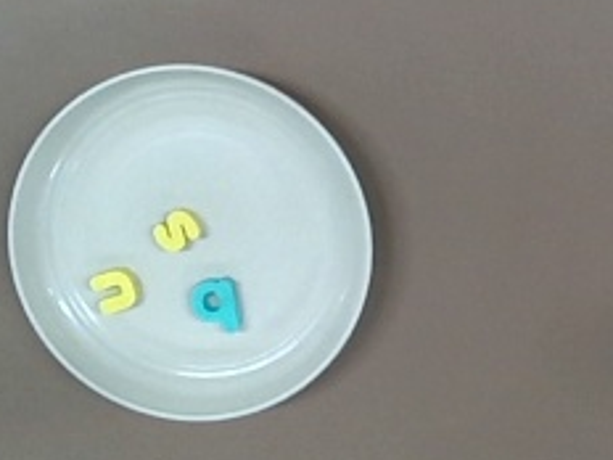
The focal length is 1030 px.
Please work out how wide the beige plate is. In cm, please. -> about 20 centimetres
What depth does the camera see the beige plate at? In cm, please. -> about 56 centimetres
